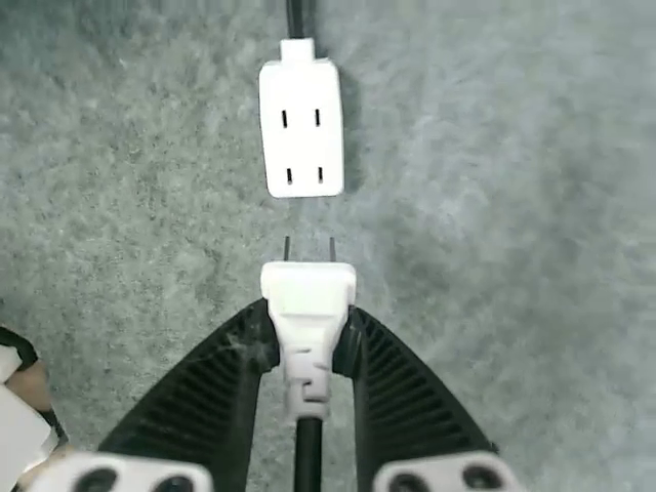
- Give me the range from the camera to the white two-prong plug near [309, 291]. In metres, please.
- 0.115 metres
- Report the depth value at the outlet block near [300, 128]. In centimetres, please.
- 17.1 centimetres
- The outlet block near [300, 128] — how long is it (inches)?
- 2.2 inches
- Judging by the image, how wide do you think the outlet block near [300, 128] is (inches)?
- 1.2 inches
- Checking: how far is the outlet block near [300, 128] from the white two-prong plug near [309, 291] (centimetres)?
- 7.9 centimetres
